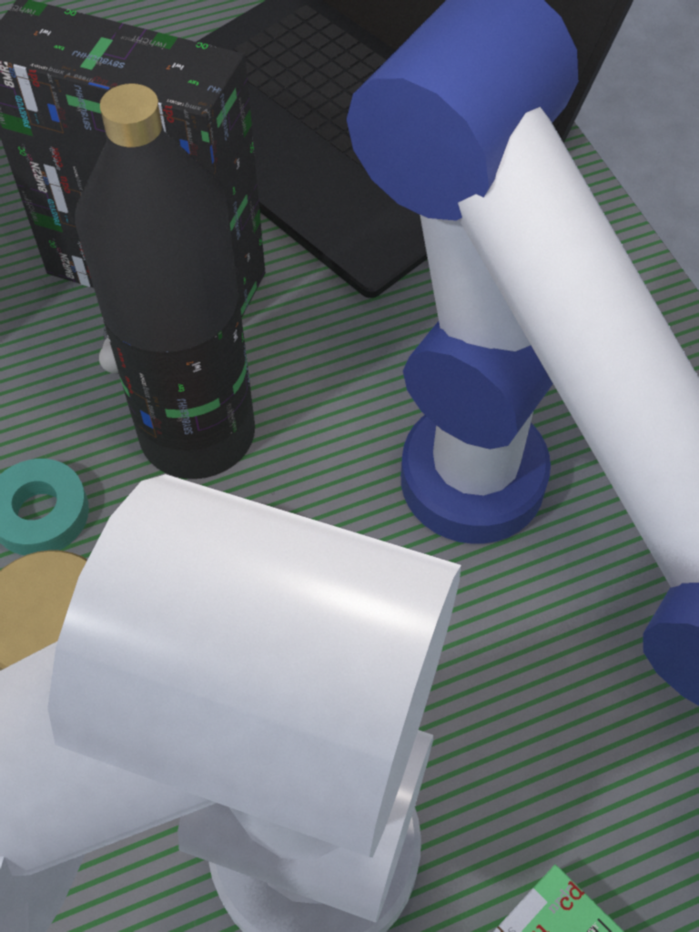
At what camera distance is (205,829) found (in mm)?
551

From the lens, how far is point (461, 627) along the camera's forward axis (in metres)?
0.776

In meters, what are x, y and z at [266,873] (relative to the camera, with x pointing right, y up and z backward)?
(-0.041, -0.199, -0.556)

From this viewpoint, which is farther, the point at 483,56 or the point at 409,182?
the point at 409,182

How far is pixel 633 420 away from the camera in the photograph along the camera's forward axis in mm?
534

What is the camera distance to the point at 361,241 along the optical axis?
37.02 inches

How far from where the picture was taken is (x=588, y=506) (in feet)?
2.707

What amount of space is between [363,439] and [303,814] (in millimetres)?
535

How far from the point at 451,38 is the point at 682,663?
31.6cm

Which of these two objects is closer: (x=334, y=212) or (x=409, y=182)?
(x=409, y=182)

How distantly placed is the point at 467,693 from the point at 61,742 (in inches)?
17.16

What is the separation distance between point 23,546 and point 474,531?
313 millimetres

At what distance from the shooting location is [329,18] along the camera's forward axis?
108.6cm

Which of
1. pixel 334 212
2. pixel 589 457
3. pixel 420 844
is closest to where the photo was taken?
pixel 420 844

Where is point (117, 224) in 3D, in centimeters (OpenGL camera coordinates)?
(-12.7, 13.3, -62.7)

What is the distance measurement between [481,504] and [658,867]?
10.07 inches

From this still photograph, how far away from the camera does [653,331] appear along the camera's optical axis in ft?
1.757

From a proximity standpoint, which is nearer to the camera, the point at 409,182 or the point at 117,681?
the point at 117,681

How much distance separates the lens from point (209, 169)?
0.760 meters

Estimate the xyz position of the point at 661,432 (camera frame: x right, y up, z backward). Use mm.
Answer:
(145, 15, -531)

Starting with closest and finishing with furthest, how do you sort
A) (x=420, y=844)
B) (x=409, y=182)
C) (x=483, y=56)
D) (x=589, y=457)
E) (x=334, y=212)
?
(x=483, y=56) < (x=409, y=182) < (x=420, y=844) < (x=589, y=457) < (x=334, y=212)

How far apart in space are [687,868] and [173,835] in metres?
0.316

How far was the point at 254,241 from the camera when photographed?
2.905 feet
